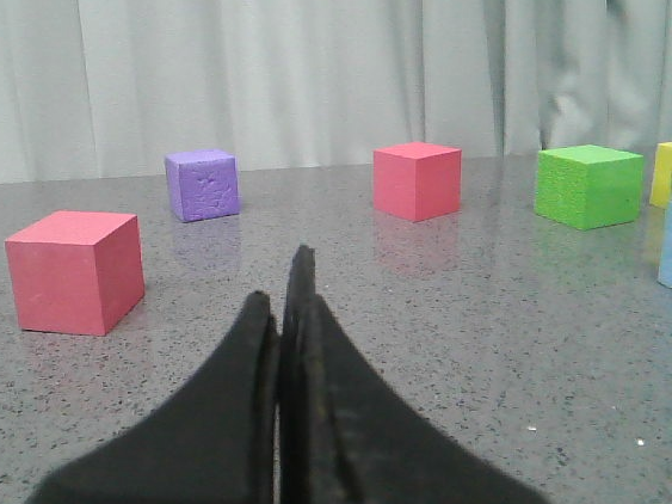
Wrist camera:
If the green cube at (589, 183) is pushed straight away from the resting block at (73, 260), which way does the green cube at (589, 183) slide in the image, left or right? Right
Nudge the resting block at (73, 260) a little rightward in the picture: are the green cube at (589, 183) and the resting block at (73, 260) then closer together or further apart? Closer together
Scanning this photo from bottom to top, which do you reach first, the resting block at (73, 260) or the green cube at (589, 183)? The resting block
